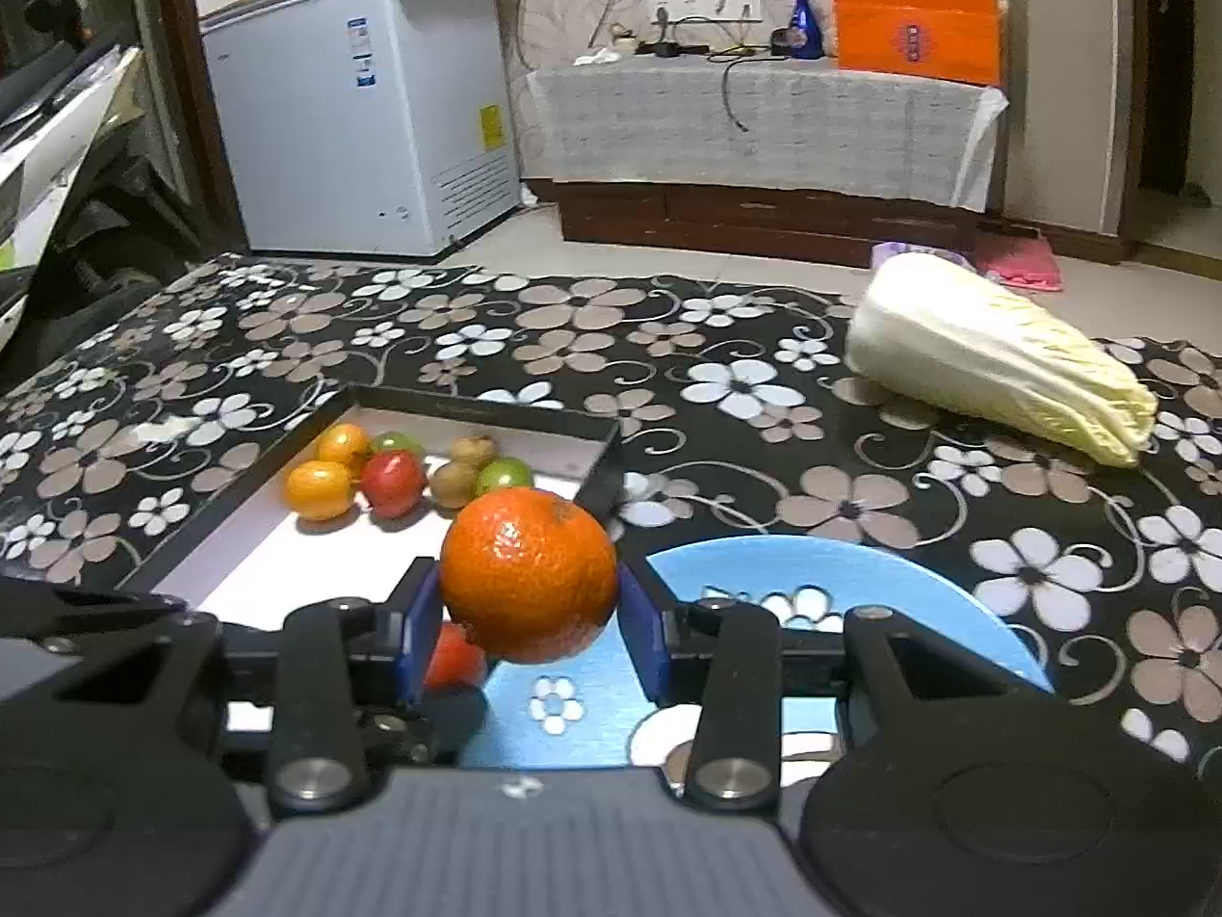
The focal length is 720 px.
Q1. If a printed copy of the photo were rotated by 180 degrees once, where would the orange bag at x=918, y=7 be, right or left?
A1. left

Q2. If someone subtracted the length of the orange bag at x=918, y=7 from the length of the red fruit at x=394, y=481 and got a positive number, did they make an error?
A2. yes

